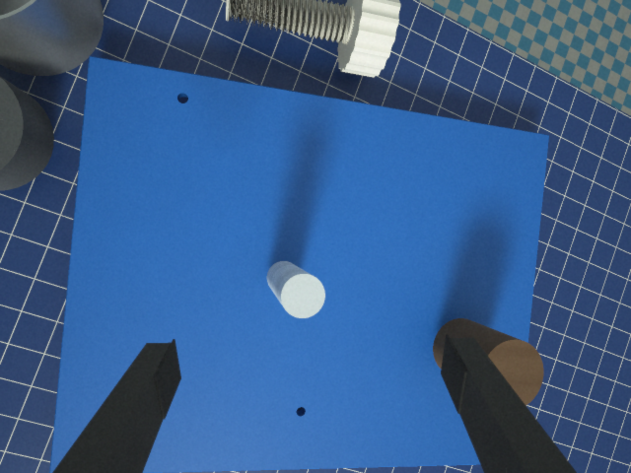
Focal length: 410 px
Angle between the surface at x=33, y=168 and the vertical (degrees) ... 0 degrees
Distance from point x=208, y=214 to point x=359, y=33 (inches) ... 4 inches
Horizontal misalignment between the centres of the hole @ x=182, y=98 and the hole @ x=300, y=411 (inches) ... 6 inches
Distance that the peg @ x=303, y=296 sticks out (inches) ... 2 inches
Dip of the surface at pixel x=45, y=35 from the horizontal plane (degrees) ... 88 degrees
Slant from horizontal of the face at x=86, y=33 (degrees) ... 88 degrees
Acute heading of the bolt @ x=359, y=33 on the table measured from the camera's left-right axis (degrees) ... 6 degrees
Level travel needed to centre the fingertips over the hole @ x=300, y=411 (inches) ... 2 inches
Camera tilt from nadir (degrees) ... 12 degrees
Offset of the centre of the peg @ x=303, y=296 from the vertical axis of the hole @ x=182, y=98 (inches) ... 3 inches
